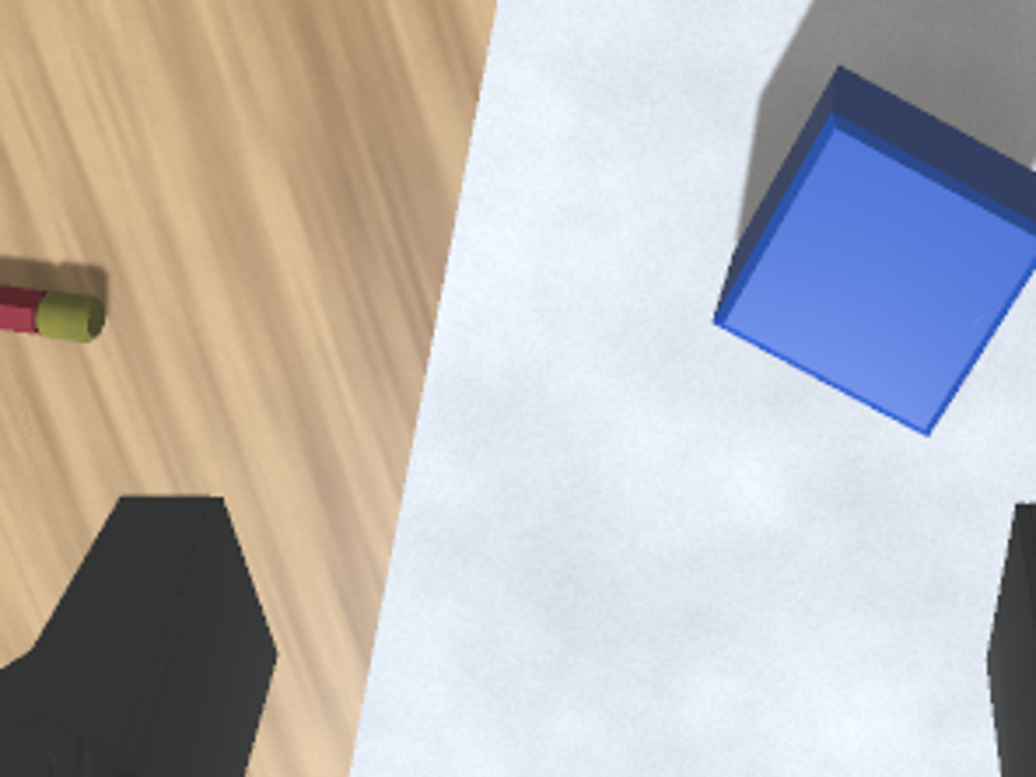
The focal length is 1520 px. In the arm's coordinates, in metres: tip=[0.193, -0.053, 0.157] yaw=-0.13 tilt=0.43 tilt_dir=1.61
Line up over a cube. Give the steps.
Cube: pixel (887, 253)
Where the gripper would land: (752, 176)
Gap right in the picture ≈ 0.021 m
Gap up in the picture ≈ 0.000 m
Picture right, in the arm's axes = (cos(yaw), sin(yaw)) = (cos(-0.13), sin(-0.13)) = (0.992, -0.130)
Picture up, in the arm's axes = (-sin(yaw), cos(yaw)) = (0.130, 0.992)
Move = gap right · picture right + gap up · picture up = 0.021 · (0.992, -0.130) + 0.000 · (0.130, 0.992) = (0.021, -0.003) m
Goal = tip + move = (0.193, -0.053) + (0.021, -0.003) = (0.214, -0.056) m
Distance to move = √(0.021² + (-0.003)²) = 0.021 m
Lined up to begin with (within 0.02 m)? 0.021 ≥ 0.02, so no
